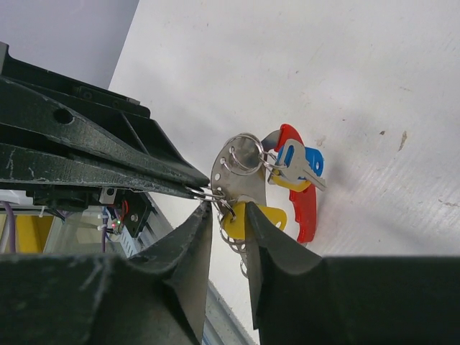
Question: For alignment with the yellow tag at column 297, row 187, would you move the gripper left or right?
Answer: right

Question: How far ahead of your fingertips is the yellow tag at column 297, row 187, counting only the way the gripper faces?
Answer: about 3.4 cm

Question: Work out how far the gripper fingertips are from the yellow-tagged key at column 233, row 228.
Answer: about 1.3 cm

